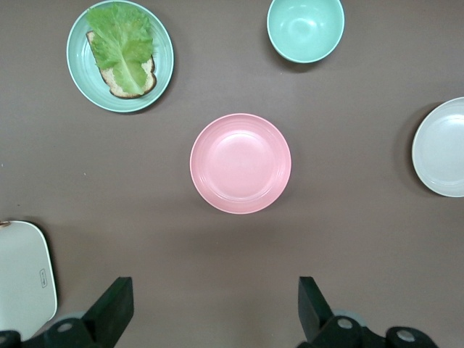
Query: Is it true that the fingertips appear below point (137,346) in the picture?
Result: No.
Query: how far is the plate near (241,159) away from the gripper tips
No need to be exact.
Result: About 41 cm straight-line.
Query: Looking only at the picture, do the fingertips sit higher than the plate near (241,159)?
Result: No.
